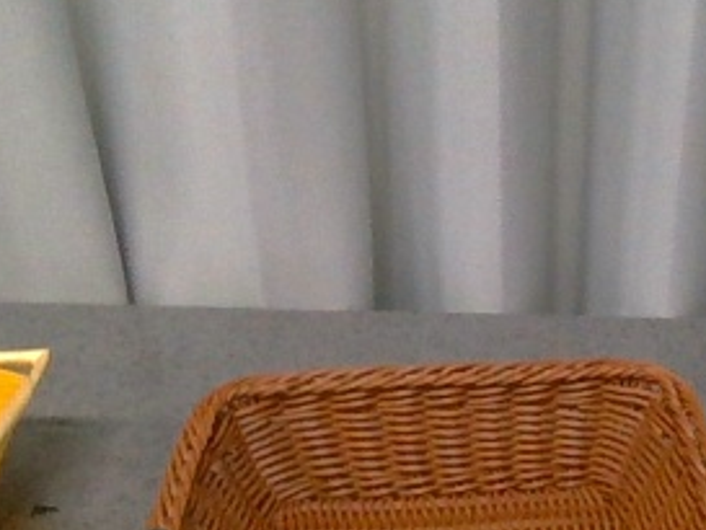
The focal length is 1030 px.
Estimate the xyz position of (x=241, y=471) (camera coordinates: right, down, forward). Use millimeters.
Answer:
(-53, 101, 506)

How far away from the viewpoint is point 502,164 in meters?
0.659

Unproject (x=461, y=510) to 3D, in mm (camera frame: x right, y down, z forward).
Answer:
(54, 122, 505)

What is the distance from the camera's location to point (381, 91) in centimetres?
67.1

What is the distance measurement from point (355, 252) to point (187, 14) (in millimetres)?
183

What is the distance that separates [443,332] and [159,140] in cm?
22.2

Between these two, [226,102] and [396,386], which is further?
[226,102]

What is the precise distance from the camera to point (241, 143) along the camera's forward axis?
671mm

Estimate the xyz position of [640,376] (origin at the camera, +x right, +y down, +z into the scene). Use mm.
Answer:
(140, 54, 490)

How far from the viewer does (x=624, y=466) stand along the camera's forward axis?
1.630ft

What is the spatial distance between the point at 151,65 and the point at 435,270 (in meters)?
0.226

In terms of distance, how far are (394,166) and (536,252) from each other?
4.45 inches

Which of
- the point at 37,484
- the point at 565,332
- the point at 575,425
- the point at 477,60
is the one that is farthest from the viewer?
the point at 565,332

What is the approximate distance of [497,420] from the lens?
1.671 ft

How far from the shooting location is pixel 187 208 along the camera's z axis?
2.330ft

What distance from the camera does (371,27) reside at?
2.138 feet

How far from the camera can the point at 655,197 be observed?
665mm

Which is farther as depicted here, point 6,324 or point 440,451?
point 6,324

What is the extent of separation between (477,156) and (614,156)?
0.303 ft

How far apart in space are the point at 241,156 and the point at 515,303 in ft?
0.685

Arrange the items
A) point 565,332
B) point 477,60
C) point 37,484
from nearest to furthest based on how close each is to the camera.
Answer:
point 37,484, point 477,60, point 565,332

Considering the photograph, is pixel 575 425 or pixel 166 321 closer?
pixel 575 425

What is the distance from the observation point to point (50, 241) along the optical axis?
0.730 m
